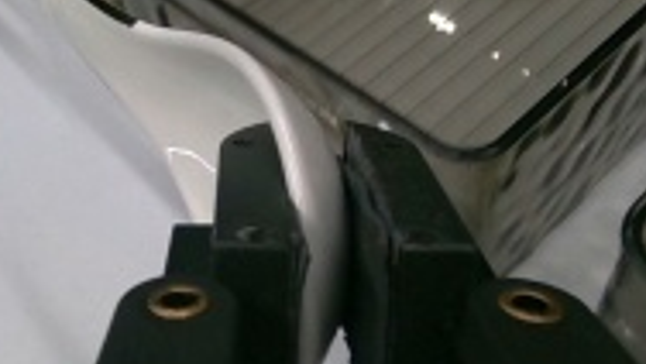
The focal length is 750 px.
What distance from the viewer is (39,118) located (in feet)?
0.909

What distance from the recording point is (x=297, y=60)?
0.176 metres

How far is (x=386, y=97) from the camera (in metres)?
0.265

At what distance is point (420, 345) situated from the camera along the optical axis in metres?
0.077

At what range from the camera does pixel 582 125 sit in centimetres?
18.9

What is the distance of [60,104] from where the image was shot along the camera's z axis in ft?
0.918

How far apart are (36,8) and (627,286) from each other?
0.266 meters

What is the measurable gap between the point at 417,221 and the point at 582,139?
0.130 m

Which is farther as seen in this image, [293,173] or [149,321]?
[293,173]

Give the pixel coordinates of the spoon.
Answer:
[194, 84]

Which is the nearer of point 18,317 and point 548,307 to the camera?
point 548,307

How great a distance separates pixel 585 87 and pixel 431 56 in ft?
0.347

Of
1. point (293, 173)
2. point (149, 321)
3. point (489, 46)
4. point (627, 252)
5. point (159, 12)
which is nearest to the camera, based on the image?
point (149, 321)

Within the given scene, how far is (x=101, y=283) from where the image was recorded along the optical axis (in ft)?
0.765

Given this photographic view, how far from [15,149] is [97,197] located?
1.76 inches

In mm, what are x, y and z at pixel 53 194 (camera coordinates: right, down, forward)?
(-95, 4, 255)

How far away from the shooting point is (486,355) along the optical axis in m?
0.068

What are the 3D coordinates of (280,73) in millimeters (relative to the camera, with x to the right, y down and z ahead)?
(-11, -27, 187)
